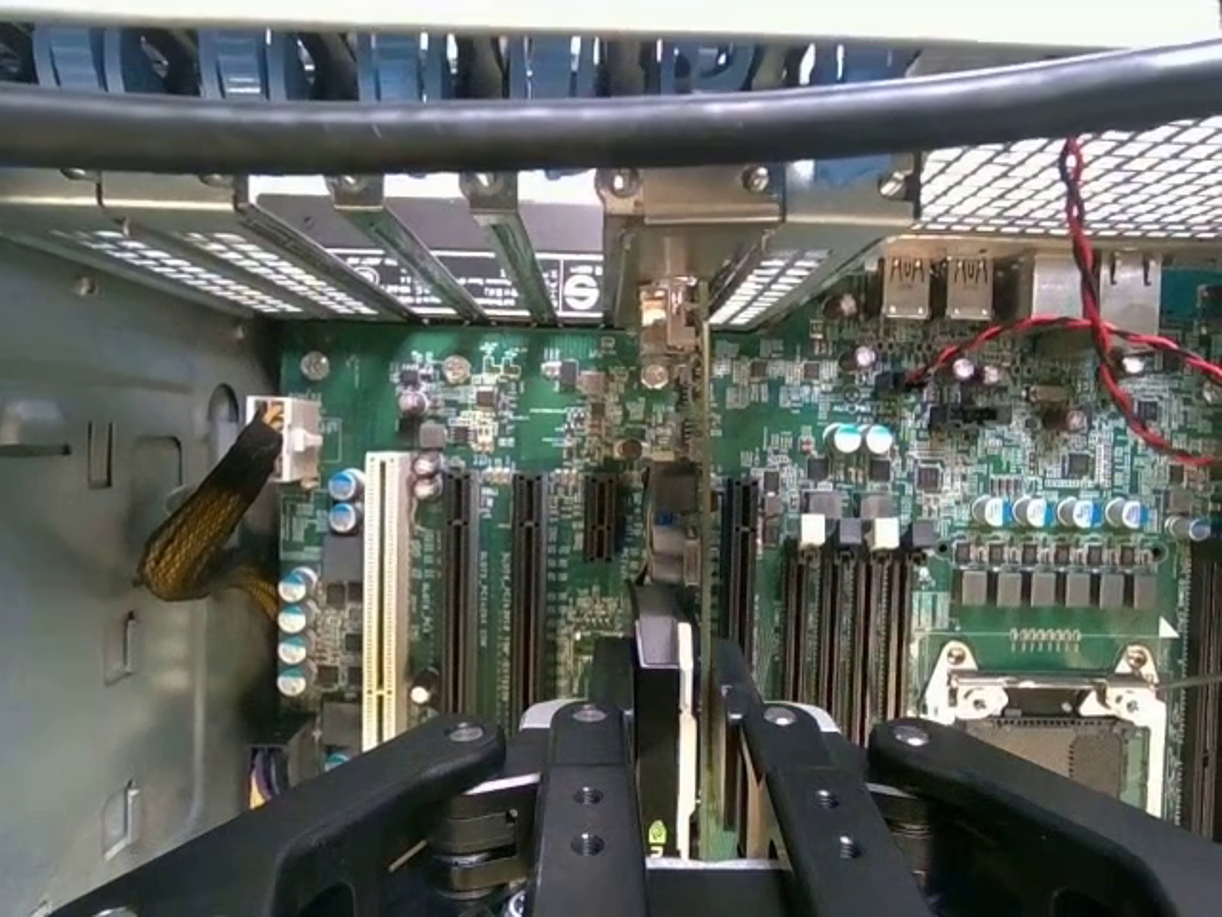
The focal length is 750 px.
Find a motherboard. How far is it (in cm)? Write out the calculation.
Location: (961, 549)
Endpoints: (281, 512), (1200, 572)
Size in the image = sqrt((1200 - 281)^2 + (572 - 512)^2) = 921 px
Real size: about 27.7 cm
Distance from the camera = focal length * real size / size in the image = 750 * 27.7 / 921 = 22.6 cm
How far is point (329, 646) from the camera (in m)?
0.222
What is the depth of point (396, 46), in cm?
9.4
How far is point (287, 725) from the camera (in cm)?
21.3
